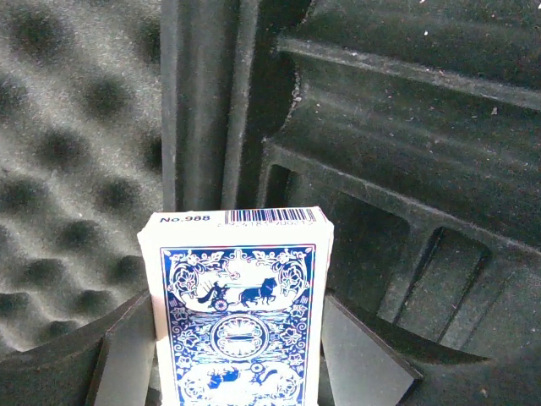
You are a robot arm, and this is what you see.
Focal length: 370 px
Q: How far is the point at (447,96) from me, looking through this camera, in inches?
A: Roughly 5 in.
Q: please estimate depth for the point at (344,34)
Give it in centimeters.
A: Around 14 cm.
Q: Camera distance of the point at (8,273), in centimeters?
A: Depth: 19 cm.
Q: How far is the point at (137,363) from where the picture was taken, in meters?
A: Looks like 0.11 m.
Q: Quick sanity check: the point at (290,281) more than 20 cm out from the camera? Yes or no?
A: No.
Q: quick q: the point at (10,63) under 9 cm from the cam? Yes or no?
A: No.
